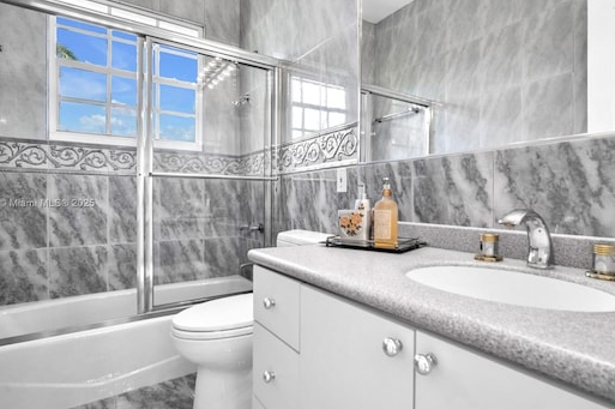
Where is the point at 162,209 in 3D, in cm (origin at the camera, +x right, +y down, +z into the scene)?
(-85, 3, 208)

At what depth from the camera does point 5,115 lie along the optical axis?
2178 mm

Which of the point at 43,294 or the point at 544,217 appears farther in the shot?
the point at 43,294

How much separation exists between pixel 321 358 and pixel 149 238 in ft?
5.15

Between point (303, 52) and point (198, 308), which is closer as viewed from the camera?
point (198, 308)

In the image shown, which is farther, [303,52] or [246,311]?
[303,52]

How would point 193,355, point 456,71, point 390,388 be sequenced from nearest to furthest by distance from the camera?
point 390,388 < point 456,71 < point 193,355

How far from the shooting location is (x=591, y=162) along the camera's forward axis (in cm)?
82

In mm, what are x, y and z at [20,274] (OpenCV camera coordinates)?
(-1753, 427, 2202)

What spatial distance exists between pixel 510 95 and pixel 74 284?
2.68 m

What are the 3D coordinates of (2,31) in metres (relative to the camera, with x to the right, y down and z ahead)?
(-1.81, -1.03, 2.14)

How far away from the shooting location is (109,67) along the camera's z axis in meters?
2.50

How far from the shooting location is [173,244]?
85.0 inches

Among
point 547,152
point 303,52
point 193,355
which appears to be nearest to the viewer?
point 547,152

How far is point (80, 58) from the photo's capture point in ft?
7.96

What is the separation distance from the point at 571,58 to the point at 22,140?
281 centimetres

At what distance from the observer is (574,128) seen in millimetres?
842

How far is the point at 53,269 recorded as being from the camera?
7.55ft

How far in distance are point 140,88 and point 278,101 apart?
86cm

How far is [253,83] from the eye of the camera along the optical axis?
7.83ft

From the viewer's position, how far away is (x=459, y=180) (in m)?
1.14

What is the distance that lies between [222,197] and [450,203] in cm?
157

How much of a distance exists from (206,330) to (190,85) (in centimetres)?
153
